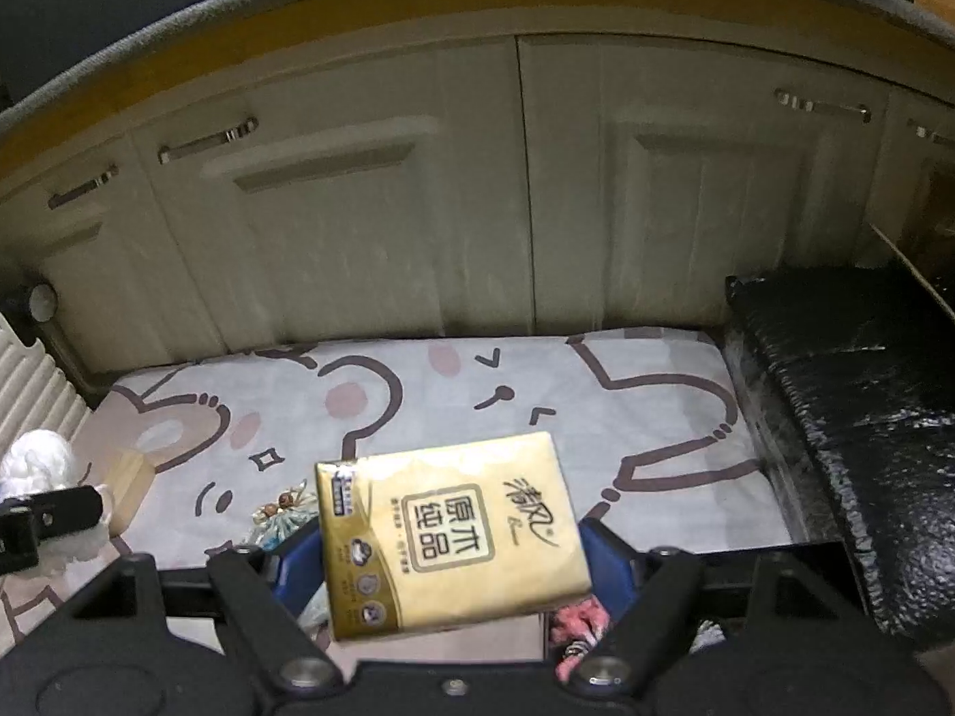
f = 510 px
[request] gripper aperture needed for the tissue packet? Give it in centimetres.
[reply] 6.3 cm.
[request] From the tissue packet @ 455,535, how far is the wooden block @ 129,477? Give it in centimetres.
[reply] 43.4 cm.
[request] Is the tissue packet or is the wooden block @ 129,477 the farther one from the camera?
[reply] The wooden block.
